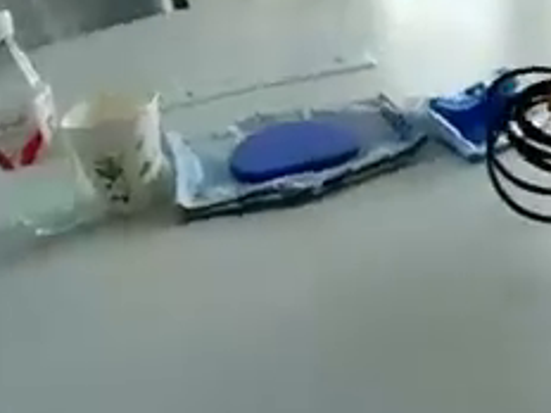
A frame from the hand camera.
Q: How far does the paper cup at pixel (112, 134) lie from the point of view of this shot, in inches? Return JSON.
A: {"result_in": 13.3}
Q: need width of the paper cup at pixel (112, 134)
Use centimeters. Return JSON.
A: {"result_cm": 6.6}
